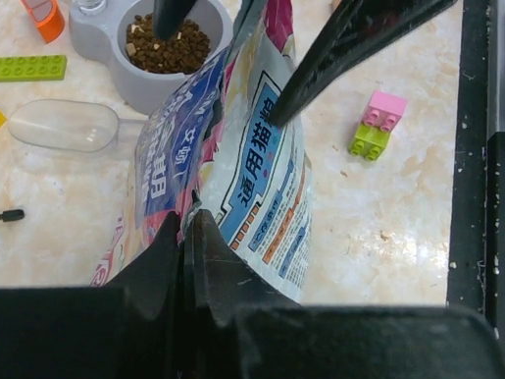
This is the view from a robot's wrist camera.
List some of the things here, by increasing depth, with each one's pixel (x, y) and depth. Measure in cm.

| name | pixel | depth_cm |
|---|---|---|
| pink toy brick | [383, 111] | 40.3 |
| green toy brick | [369, 142] | 42.7 |
| clear plastic scoop | [77, 129] | 44.7 |

